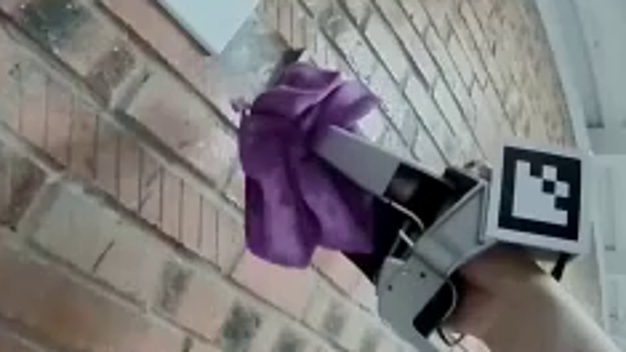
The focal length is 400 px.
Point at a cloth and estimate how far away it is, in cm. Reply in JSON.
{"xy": [302, 204], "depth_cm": 28.1}
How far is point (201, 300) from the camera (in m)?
0.370
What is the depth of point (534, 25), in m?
1.083
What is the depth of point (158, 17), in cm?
34.2
